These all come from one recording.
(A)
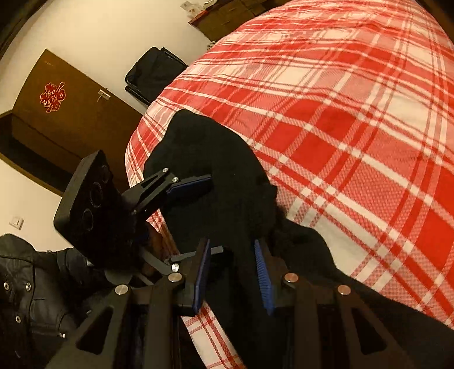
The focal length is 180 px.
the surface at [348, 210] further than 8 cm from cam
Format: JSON {"estimate": true}
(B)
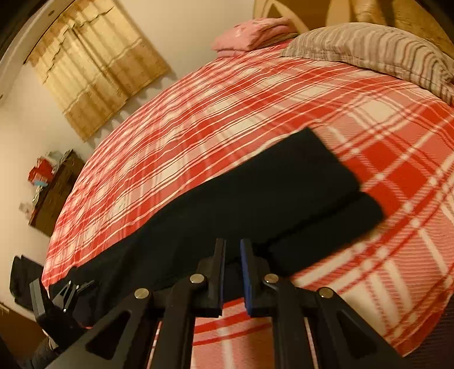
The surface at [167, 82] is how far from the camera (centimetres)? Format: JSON {"estimate_cm": 193.2}
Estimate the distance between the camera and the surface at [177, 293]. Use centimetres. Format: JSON {"estimate_cm": 6.3}
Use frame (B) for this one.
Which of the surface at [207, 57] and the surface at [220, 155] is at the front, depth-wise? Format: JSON {"estimate": "surface at [220, 155]"}
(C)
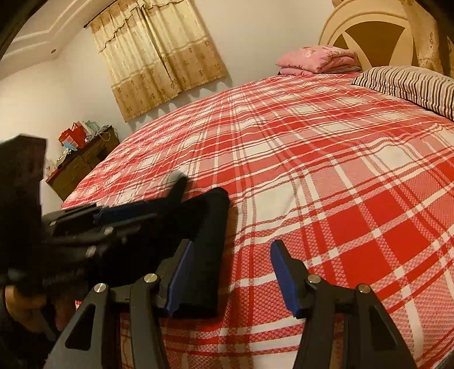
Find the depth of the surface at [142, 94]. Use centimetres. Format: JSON {"estimate_cm": 211.3}
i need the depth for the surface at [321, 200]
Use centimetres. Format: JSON {"estimate_cm": 17.2}
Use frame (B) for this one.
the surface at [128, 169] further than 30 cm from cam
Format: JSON {"estimate": true}
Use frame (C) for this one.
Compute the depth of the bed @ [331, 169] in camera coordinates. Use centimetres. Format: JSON {"estimate_cm": 20.1}
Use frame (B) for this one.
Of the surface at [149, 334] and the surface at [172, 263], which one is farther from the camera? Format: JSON {"estimate": "surface at [172, 263]"}
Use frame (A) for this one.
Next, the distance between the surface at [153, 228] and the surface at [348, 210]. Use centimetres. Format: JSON {"estimate_cm": 22.6}
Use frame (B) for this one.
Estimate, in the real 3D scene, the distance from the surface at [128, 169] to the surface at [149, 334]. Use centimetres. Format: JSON {"estimate_cm": 51.7}
